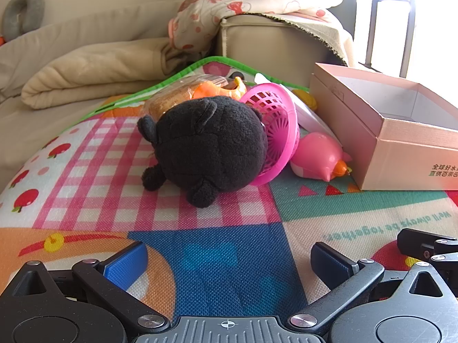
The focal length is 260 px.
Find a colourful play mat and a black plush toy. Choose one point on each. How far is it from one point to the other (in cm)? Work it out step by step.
Colourful play mat: at (212, 266), depth: about 14.8 cm
Black plush toy: at (207, 148), depth: about 15.5 cm
Difference in the image plane: about 7.0 cm
Depth difference = 15.5 - 14.8 = 0.7 cm
Straight-line distance = sqrt(difference in the image plane^2 + depth difference^2) = sqrt(7.0^2 + 0.7^2) = 7.0 cm
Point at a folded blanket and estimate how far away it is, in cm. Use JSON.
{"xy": [87, 72], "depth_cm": 53.6}
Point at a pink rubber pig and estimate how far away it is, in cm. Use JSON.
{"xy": [319, 158], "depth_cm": 19.4}
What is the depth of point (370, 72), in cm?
31.1
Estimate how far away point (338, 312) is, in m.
0.064
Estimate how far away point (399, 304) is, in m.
0.058
